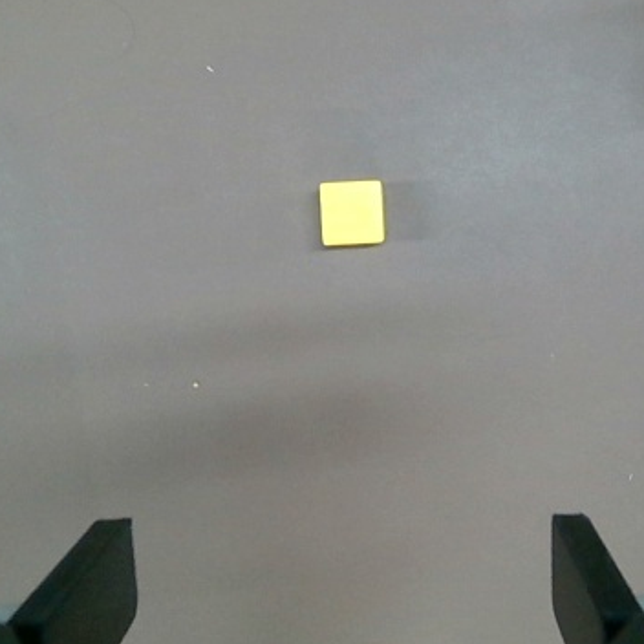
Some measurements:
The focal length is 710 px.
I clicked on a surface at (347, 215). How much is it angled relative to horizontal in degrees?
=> About 0 deg.
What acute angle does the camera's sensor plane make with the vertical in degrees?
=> About 79 deg.
